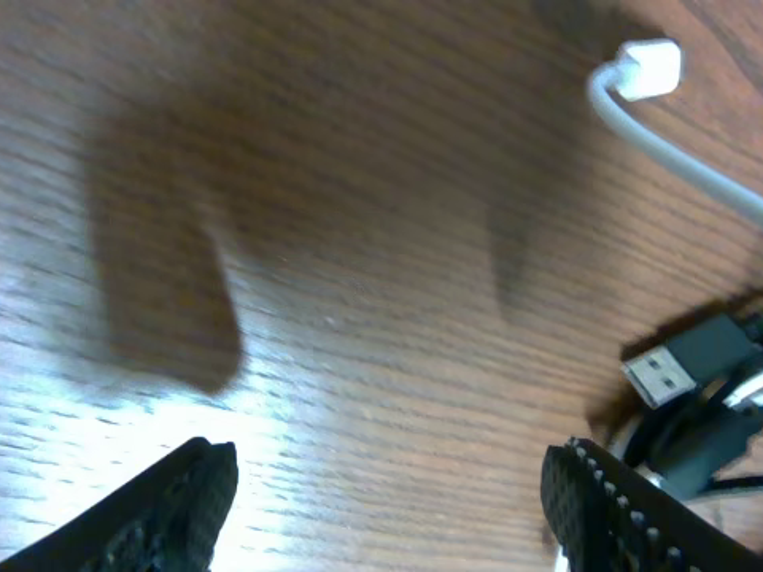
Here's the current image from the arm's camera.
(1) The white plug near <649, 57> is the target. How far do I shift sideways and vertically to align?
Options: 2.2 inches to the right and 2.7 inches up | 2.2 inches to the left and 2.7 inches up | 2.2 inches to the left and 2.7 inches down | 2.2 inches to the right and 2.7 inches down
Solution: 2.2 inches to the right and 2.7 inches up
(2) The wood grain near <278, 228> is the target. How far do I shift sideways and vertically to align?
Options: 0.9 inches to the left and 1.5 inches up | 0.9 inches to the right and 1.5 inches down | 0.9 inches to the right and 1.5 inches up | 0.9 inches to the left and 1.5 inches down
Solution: 0.9 inches to the left and 1.5 inches up
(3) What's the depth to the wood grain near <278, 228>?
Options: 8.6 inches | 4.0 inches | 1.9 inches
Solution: 4.0 inches
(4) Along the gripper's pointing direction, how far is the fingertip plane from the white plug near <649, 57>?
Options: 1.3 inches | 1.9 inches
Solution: 1.9 inches
